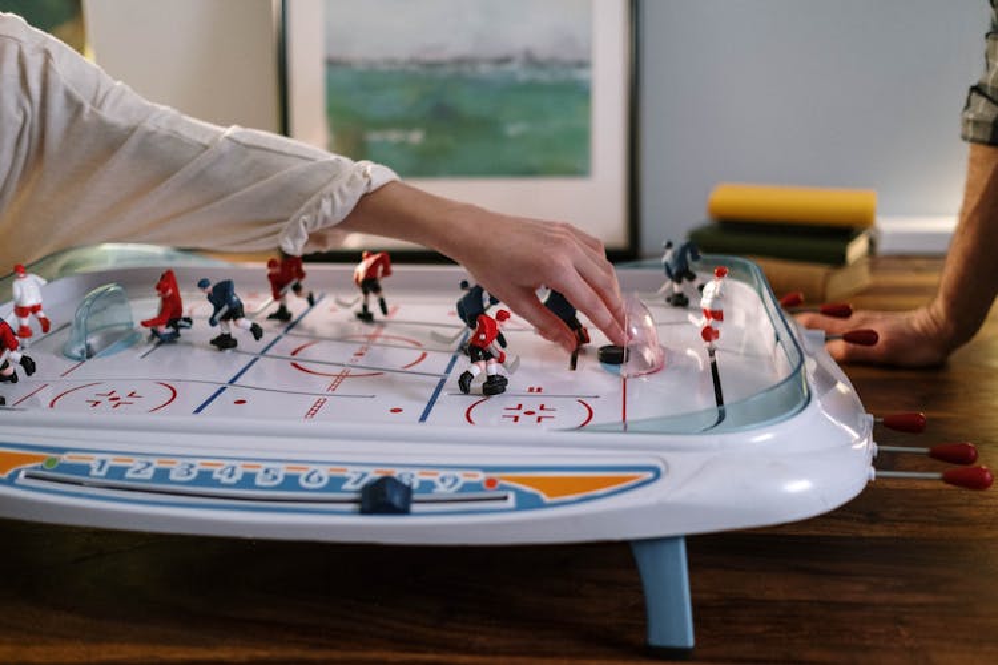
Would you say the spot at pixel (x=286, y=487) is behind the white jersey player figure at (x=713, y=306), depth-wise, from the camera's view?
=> no
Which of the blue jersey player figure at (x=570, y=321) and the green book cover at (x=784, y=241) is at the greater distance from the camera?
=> the green book cover
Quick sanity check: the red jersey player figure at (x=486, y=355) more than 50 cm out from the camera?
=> yes
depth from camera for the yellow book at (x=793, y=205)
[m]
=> 1.994 m
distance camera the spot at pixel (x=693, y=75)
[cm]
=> 230.2 cm
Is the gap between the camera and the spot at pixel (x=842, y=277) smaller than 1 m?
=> no
